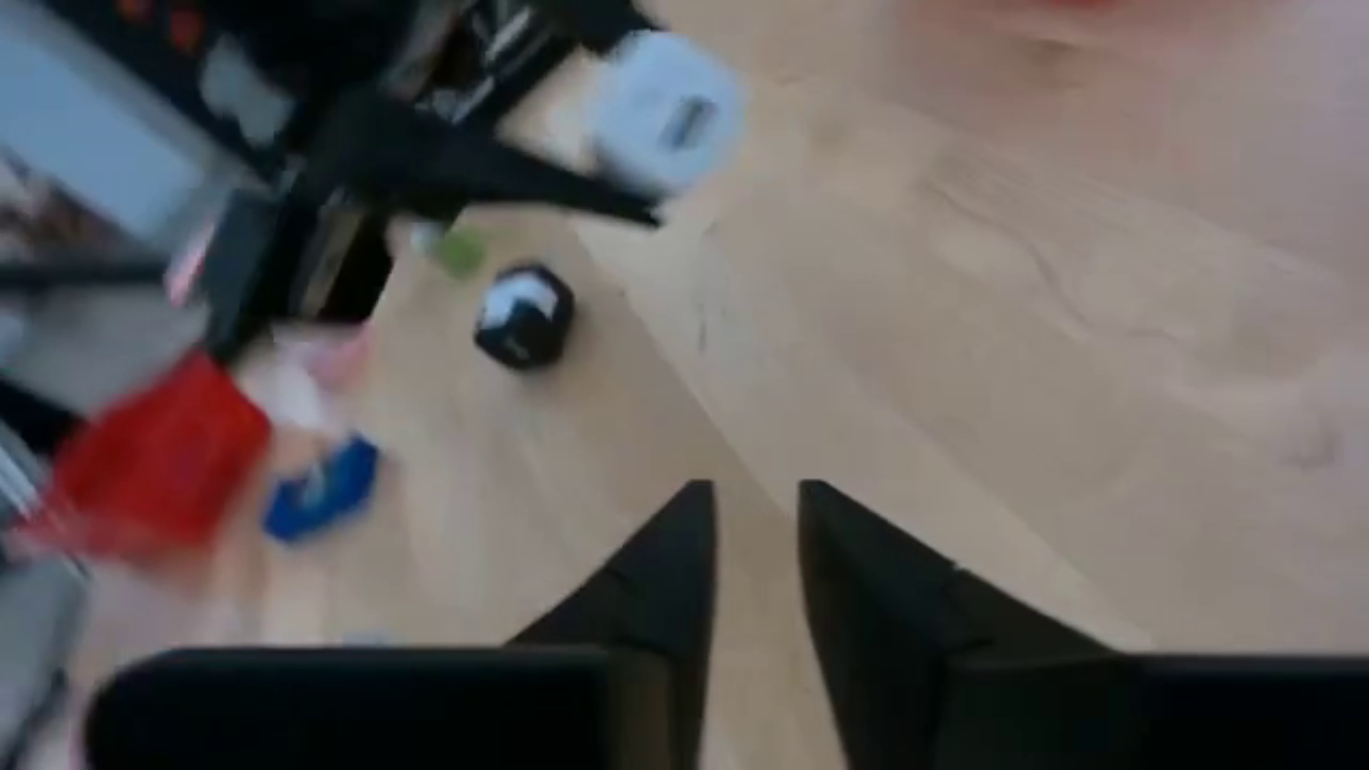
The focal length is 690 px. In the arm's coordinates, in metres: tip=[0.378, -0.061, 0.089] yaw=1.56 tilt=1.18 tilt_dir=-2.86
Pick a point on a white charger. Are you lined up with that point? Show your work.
White charger: pixel (668, 108)
Where the gripper would land if lowered vertically: (939, 670)
Offset right in the image ~ 0.000 m
Offset up in the image ~ 0.084 m
Image right, in the arm's axes = (cos(yaw), sin(yaw)) = (cos(1.56), sin(1.56)) = (0.011, 1.000)
Image up, in the arm's axes = (-sin(yaw), cos(yaw)) = (-1.000, 0.011)
Move = offset right * image right + offset up * image up = 0.000 * (0.011, 1.000) + 0.084 * (-1.000, 0.011) = (-0.084, 0.001) m
New position = tip + move = (0.378, -0.061) + (-0.084, 0.001) = (0.294, -0.060) m
Distance to move = sqrt((-0.084)**2 + 0.001**2) = 0.084 m
Lined up (within 0.02 m)? 0.084 >= 0.02, so no
